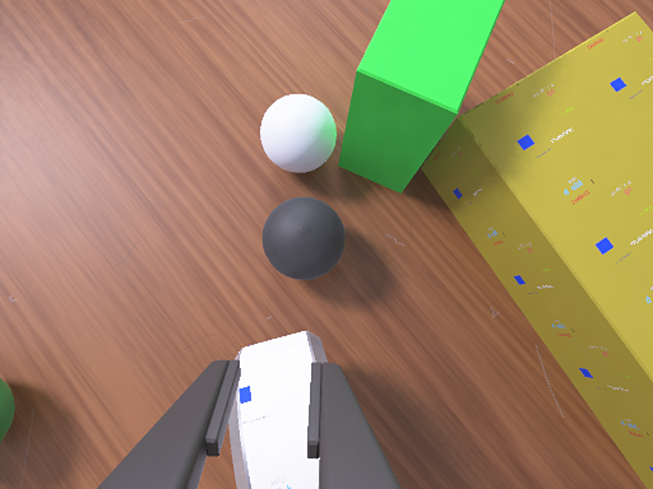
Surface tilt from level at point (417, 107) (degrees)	90 deg
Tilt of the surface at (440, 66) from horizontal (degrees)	0 deg
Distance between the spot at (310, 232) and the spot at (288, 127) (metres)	0.05 m
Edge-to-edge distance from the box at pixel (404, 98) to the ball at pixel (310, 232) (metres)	0.03 m
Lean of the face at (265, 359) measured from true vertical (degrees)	29 deg
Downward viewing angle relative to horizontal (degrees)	79 deg
